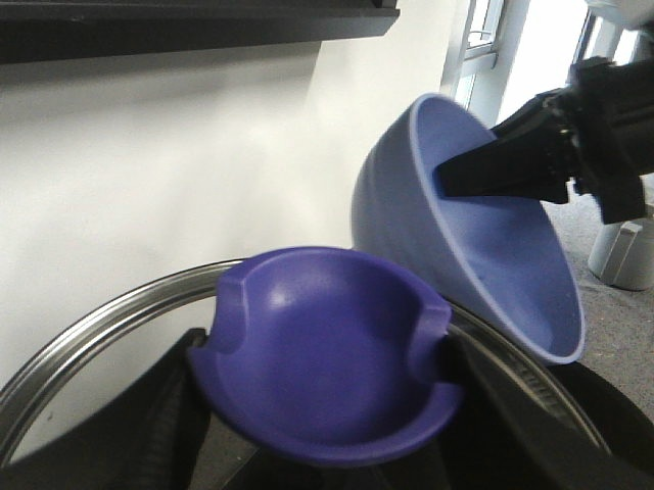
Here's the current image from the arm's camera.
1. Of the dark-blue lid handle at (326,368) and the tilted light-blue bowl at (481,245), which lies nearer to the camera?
The nearer one is the dark-blue lid handle.
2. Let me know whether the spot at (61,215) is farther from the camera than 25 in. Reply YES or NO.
NO
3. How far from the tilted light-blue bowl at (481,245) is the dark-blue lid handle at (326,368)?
Around 220 mm, point to point.
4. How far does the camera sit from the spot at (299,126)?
Maybe 493 mm.
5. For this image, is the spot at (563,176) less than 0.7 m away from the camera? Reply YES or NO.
YES
